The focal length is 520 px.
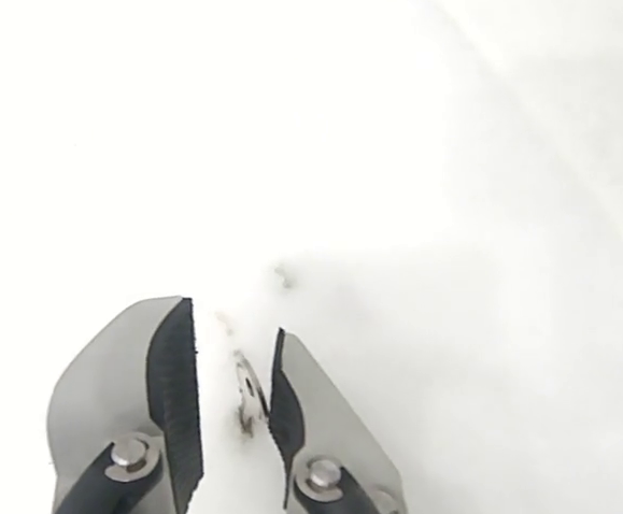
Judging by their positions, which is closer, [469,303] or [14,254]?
[469,303]

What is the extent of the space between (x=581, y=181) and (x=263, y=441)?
0.106 meters

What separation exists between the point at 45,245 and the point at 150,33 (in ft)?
0.283

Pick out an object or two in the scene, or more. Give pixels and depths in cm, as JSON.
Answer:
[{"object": "small silvery key", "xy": [245, 391], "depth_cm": 14.7}]

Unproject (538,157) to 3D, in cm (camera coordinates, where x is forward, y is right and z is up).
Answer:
(14.2, 5.7, 2.4)

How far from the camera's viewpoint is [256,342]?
151 millimetres

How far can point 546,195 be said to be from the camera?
0.139 metres

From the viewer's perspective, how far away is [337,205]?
15.4 centimetres

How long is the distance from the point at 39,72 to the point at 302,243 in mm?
141

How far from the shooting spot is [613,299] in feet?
0.422

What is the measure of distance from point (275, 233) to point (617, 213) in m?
0.087

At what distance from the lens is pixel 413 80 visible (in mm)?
158

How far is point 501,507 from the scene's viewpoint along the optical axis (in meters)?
0.122

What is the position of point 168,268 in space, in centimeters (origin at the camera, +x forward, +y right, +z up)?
(16.7, -4.7, -0.3)

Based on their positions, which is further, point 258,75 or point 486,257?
point 258,75

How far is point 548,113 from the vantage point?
0.144 metres

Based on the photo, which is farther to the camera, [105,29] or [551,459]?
[105,29]

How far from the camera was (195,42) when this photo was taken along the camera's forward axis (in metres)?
0.186
